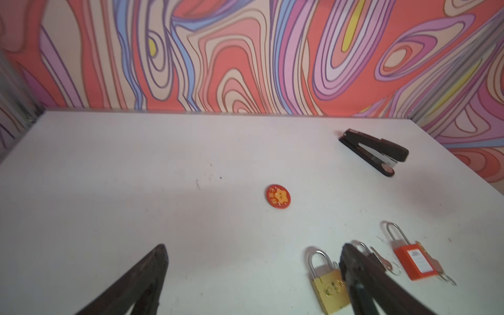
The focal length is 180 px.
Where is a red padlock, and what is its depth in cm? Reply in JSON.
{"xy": [419, 268], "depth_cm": 28.7}
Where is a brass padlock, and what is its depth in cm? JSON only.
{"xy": [329, 287], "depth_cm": 24.8}
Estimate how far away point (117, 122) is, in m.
0.399
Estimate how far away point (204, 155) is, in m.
0.384
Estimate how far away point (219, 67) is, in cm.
44.5
